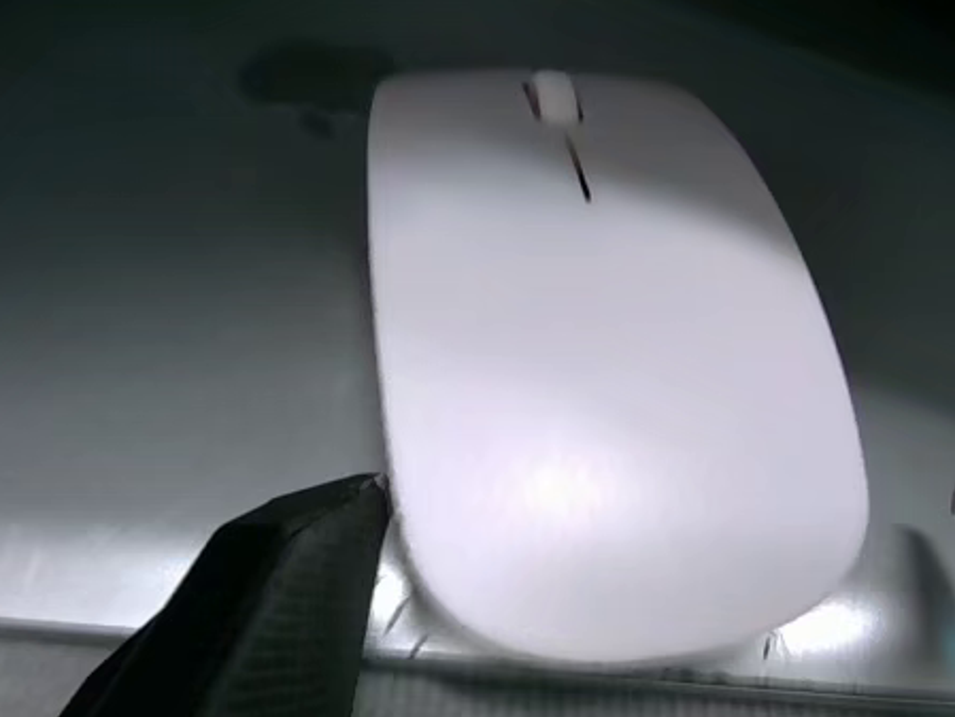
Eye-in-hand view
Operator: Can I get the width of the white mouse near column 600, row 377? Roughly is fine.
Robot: 2 inches
